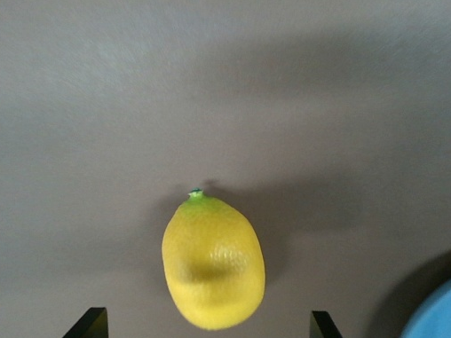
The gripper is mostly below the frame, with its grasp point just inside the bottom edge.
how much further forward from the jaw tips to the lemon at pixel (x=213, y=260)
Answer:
0.030 m along the approach axis.
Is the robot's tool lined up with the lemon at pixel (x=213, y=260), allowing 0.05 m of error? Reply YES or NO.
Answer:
YES.
